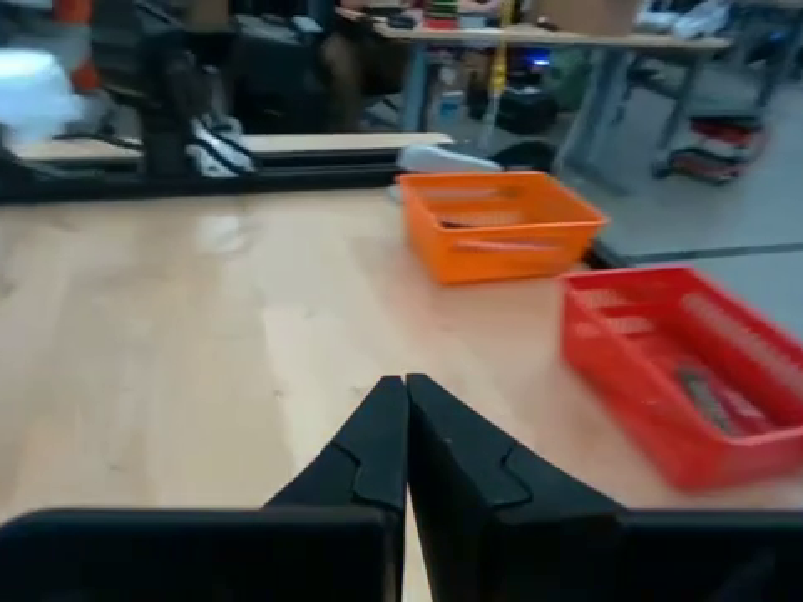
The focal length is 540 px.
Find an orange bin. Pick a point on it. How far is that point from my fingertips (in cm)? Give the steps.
Where the fingertips would meet: pixel (401, 397), depth ≈ 10.9 cm
Orange bin: pixel (507, 228), depth ≈ 42.2 cm
Ahead = object depth - fingertip depth = 42.2 - 10.9 = 31.3 cm
Right of the fingertips ≈ 11.3 cm
Down from the fingertips ≈ -7.8 cm
Total distance = sqrt(ahead^2 + right^2 + down^2) = sqrt(31.3^2 + 11.3^2 + (-7.8)^2) = 34.2 cm
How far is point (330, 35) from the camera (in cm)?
279.6
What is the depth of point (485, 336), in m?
0.40
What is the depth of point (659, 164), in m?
3.13
